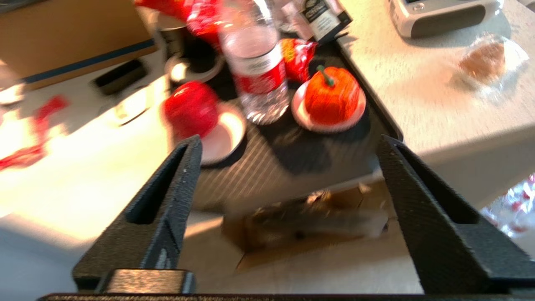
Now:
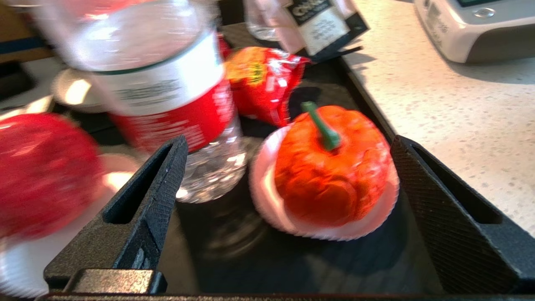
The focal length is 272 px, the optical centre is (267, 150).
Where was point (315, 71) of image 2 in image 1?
[321, 50]
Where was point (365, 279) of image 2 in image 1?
[350, 146]
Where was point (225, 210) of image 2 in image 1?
[281, 124]
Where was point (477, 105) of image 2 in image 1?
[415, 62]
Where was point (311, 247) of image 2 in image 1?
[325, 135]
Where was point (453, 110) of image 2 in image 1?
[401, 66]
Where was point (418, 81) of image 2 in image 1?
[382, 50]
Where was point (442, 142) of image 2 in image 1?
[393, 83]
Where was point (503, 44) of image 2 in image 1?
[430, 25]
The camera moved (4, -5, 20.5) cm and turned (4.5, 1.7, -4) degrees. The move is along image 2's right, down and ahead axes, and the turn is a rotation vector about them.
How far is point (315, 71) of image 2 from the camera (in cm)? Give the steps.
Same point in image 1: (321, 50)
Lens distortion: small
Without the rotation = (321, 50) rotated by (-4.5, -1.7, 4) degrees = (317, 78)
Parallax in y = 78 − 71 = 7 px, too small to triangulate
Depth ≈ 29.2 cm
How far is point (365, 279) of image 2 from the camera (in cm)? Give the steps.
Same point in image 1: (350, 146)
Lens distortion: small
Without the rotation = (350, 146) rotated by (-4.5, -1.7, 4) degrees = (341, 173)
Parallax in y = 173 − 279 = -106 px
Pixels from centre = 173 − 150 = 23 px
Depth = (focal length × move down − pixels from centre × move ahead) / parallax = (272 × (-5) − 23 × 20.5) / (-106) = (-1360 − 471.5) / (-106) = -1831.5 / (-106) = 17.3 cm
